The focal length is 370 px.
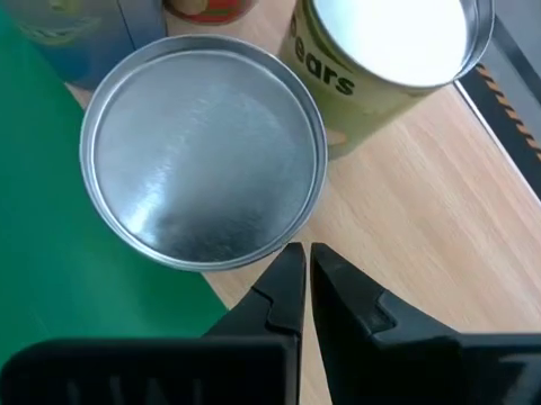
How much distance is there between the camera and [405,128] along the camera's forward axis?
0.218 metres

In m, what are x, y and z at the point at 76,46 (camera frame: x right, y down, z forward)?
(-0.083, -0.066, 0.157)

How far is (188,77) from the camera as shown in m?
0.114

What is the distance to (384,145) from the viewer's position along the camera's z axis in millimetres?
214

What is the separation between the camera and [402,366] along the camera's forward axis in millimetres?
46

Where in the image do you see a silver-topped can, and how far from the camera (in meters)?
(204, 169), 0.113 meters

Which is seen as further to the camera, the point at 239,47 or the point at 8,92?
the point at 8,92

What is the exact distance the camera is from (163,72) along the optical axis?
0.113 meters

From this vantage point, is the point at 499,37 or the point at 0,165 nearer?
the point at 0,165

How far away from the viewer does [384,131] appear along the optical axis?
0.215m

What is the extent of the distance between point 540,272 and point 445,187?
8.0 cm

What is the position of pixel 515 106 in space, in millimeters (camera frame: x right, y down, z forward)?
(831, -326, 1213)

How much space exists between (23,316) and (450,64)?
24.2 cm

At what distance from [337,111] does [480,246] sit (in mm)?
137

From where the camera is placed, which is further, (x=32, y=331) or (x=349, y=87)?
(x=32, y=331)

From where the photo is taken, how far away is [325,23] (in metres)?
0.106

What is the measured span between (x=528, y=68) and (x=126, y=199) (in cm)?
153.9

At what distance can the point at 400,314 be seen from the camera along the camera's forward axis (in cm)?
6.5
